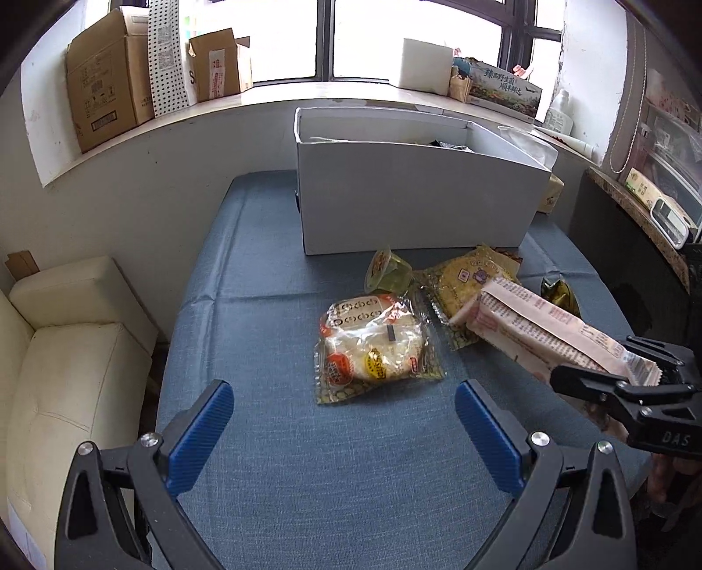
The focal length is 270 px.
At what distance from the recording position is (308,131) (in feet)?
1.121

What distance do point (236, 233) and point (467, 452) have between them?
1.068 feet

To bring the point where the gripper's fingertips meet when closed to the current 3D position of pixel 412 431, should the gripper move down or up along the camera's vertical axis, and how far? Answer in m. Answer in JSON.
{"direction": "down", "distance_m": 0.054}

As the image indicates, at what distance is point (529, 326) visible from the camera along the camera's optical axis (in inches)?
5.87

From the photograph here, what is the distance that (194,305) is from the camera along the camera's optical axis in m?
0.230

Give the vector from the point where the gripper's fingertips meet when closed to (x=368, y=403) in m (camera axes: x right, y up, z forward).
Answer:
(0.016, -0.036, 0.051)

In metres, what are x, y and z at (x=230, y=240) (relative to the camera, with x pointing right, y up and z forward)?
(-0.138, 0.076, 0.294)

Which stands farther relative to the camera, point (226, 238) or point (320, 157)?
point (226, 238)

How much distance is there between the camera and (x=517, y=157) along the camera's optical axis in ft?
0.890

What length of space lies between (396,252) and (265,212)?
0.594 feet

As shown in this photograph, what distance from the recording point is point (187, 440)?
2.73 inches

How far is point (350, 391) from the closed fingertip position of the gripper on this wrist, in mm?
57

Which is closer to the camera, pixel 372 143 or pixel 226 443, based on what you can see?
pixel 226 443

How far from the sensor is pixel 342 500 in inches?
5.41

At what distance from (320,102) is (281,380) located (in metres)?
0.415

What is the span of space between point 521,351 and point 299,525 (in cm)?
18.3

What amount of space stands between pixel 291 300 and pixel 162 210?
43.1 centimetres

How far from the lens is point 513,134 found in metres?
0.334

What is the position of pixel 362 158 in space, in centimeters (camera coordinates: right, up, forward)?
(1.3, 12.2, 20.2)

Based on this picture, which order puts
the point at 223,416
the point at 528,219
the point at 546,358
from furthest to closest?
the point at 528,219, the point at 546,358, the point at 223,416

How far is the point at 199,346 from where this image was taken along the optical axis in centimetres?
20.3

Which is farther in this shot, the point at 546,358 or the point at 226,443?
the point at 226,443

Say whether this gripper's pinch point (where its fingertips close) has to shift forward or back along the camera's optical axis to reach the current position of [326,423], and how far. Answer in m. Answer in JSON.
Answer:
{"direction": "forward", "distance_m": 0.041}

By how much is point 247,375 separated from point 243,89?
2.531ft

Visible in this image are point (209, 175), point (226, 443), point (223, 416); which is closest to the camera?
point (223, 416)

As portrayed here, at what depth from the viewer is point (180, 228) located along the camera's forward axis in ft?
1.581

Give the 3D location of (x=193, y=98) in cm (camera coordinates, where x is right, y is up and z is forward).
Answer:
(-40.6, 54.6, 47.0)
